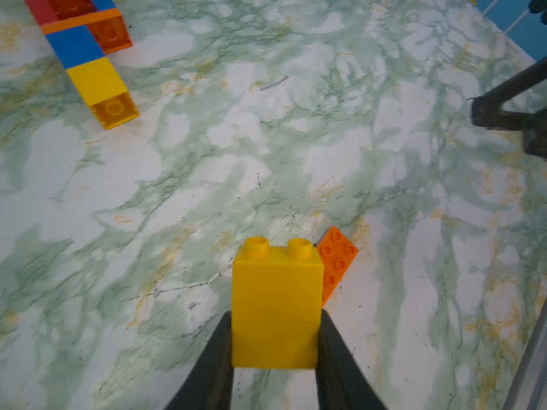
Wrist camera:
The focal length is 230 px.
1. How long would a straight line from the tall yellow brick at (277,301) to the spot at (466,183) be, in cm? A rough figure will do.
31 centimeters
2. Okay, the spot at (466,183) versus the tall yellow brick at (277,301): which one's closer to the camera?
the tall yellow brick at (277,301)
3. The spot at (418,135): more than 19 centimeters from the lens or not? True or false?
true
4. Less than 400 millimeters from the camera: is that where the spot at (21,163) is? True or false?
true
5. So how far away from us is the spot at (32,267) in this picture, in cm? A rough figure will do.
16 centimeters
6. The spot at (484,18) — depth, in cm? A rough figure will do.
42 centimeters
